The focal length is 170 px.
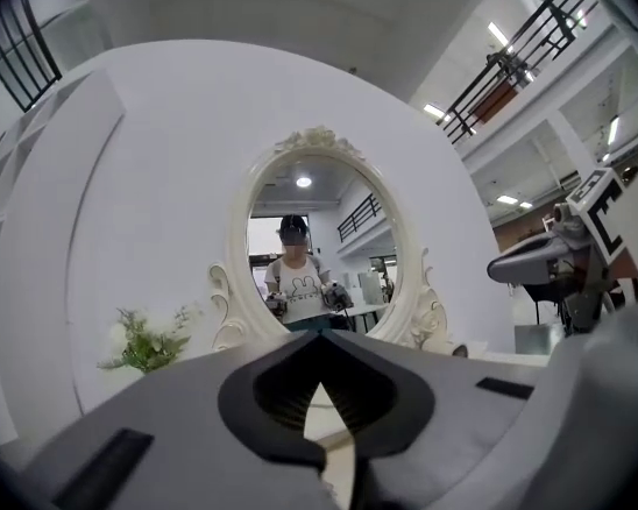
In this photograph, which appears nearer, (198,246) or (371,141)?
(198,246)

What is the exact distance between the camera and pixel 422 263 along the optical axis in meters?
0.503

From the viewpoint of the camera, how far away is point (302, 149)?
0.491 m

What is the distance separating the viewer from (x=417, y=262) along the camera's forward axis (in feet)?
1.640

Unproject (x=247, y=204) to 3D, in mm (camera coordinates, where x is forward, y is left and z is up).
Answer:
(402, 177, 123)

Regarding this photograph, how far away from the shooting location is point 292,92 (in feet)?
1.921

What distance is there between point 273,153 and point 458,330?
0.843 metres

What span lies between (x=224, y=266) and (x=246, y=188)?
0.204 m

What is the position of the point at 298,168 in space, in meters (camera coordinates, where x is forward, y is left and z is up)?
(0.518, 0.066, 0.277)

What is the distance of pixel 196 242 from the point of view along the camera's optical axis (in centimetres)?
37.6

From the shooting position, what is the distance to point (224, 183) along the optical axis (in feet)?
1.393

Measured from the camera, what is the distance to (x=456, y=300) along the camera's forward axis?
53.4 cm

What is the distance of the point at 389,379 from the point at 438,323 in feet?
1.814

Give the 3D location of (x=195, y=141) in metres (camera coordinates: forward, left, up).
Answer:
(0.430, 0.405, 0.361)

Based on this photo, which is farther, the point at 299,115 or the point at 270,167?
the point at 299,115

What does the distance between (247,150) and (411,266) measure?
61.8cm

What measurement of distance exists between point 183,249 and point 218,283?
5.27 inches

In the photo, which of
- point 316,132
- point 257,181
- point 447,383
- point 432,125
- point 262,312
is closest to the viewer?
point 447,383

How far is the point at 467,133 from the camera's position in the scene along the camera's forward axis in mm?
2218

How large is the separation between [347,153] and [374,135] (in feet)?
0.797

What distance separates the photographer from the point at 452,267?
22.43 inches

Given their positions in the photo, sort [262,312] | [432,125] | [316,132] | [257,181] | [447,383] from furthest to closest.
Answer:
[432,125], [316,132], [257,181], [262,312], [447,383]

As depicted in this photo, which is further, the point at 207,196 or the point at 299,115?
the point at 299,115
